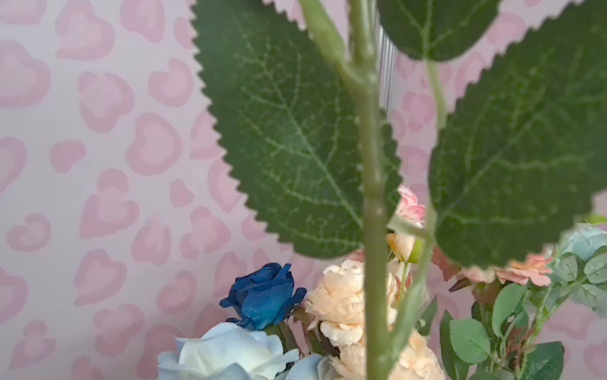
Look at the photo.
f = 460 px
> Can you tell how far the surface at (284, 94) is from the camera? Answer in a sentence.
In this image, the depth of the surface at (284, 94) is roughly 8.0 cm.
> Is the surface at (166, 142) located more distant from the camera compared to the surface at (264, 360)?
Yes.
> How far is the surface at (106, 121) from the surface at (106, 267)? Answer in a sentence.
The surface at (106, 267) lies at a distance from the surface at (106, 121) of about 16.5 cm.
